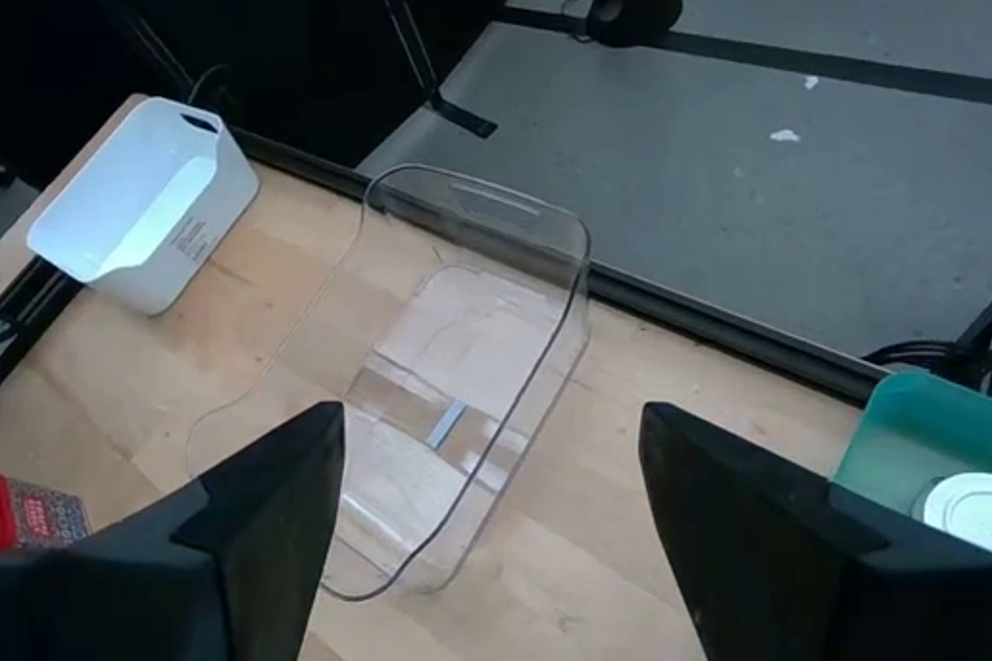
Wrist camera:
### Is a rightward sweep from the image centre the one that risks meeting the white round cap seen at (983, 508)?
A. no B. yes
B

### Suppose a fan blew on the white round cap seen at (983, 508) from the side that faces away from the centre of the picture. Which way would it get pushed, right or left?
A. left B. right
A

